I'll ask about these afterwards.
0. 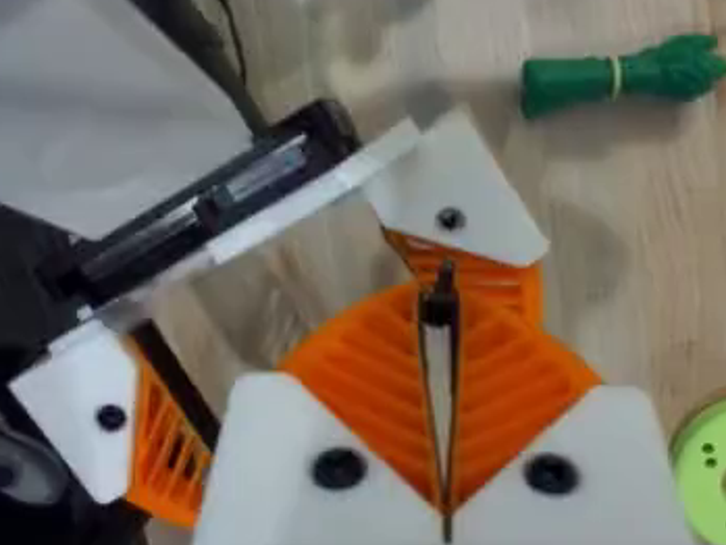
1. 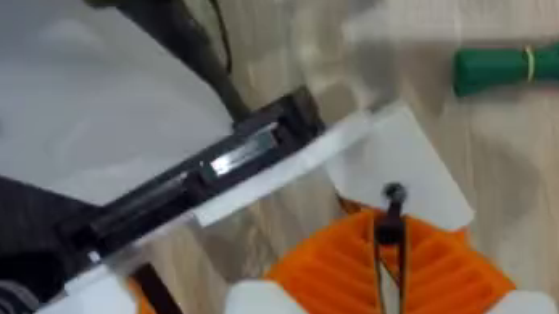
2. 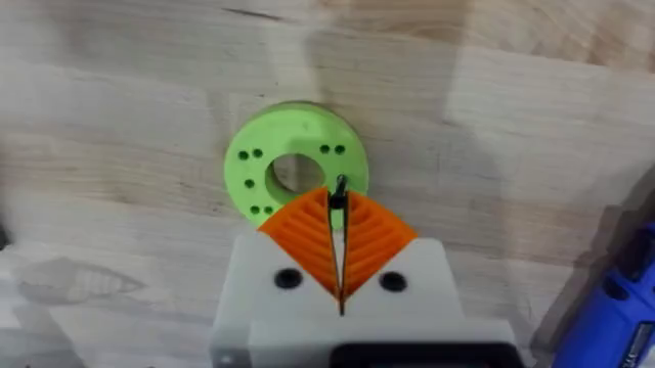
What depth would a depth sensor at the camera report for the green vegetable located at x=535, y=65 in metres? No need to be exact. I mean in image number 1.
About 0.34 meters from the camera.

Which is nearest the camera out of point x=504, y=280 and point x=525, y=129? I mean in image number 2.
Point x=525, y=129 sits closer.

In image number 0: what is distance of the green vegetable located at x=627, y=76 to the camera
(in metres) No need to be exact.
About 0.36 meters from the camera.

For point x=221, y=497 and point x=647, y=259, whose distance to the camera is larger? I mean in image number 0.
My answer is point x=647, y=259.

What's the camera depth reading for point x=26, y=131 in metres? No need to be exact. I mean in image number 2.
Somewhere near 0.24 meters.

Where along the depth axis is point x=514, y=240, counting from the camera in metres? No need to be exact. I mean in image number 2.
0.26 meters.

